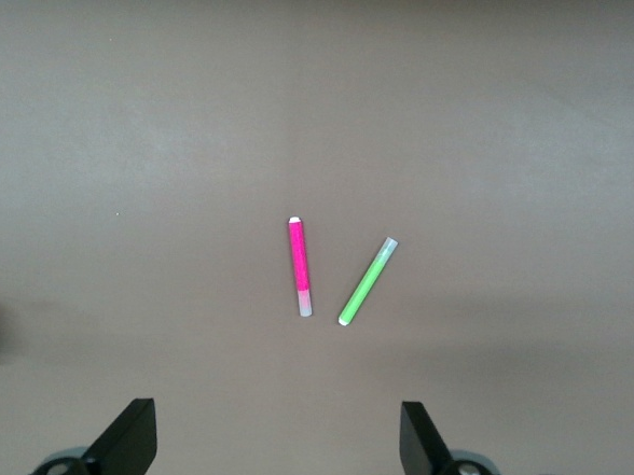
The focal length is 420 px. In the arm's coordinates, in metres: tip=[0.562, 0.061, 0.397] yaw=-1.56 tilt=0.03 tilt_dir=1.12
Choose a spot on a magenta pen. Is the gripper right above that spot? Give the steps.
Magenta pen: pixel (302, 268)
Going straight down, the gripper lands at: (307, 275)
Error right in the picture ≈ -0.006 m
Error up in the picture ≈ 0.008 m
Picture right, in the arm's axes = (cos(yaw), sin(yaw)) = (cos(-1.56), sin(-1.56)) = (0.011, -1.000)
Picture up, in the arm's axes = (-sin(yaw), cos(yaw)) = (1.000, 0.011)
Move = error right · picture right + error up · picture up = -0.006 · (0.011, -1.000) + 0.008 · (1.000, 0.011) = (0.008, 0.006) m
Target = tip + move = (0.562, 0.061) + (0.008, 0.006) = (0.570, 0.067) m
Distance to move = √(0.008² + 0.006²) = 0.010 m
Lined up (within 0.02 m)? 0.010 < 0.02, so yes
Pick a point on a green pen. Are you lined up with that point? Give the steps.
Green pen: pixel (367, 282)
Going straight down, the gripper lands at: (307, 275)
Error right in the picture ≈ 0.080 m
Error up in the picture ≈ -0.012 m
Picture right, in the arm's axes = (cos(yaw), sin(yaw)) = (cos(-1.56), sin(-1.56)) = (0.011, -1.000)
Picture up, in the arm's axes = (-sin(yaw), cos(yaw)) = (1.000, 0.011)
Move = error right · picture right + error up · picture up = 0.080 · (0.011, -1.000) + (-0.012) · (1.000, 0.011) = (-0.011, -0.080) m
Target = tip + move = (0.562, 0.061) + (-0.011, -0.080) = (0.551, -0.019) m
Distance to move = √((-0.011)² + (-0.080)²) = 0.081 m
Lined up (within 0.02 m)? 0.081 ≥ 0.02, so no
